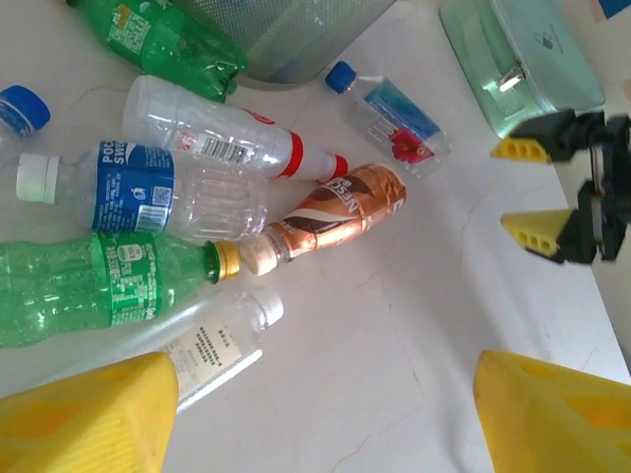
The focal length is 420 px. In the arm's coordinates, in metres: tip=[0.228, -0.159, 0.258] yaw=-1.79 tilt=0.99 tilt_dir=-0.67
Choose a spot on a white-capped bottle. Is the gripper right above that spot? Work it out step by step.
White-capped bottle: at (216, 341)
Going straight down, the gripper lands at: (132, 390)
Gap right in the picture ~ 0.037 m
Gap up in the picture ~ 0.029 m
Picture right, in the arm's axes = (cos(yaw), sin(yaw)) = (cos(-1.79), sin(-1.79)) = (-0.217, -0.976)
Picture up, in the arm's axes = (-sin(yaw), cos(yaw)) = (0.976, -0.217)
Move = gap right * picture right + gap up * picture up = 0.037 * (-0.217, -0.976) + 0.029 * (0.976, -0.217) = (0.020, -0.042) m
Goal = tip + move = (0.228, -0.159) + (0.020, -0.042) = (0.248, -0.201) m
Distance to move = sqrt(0.020**2 + (-0.042)**2) = 0.047 m
Lined up (within 0.02 m)? 0.047 >= 0.02, so no
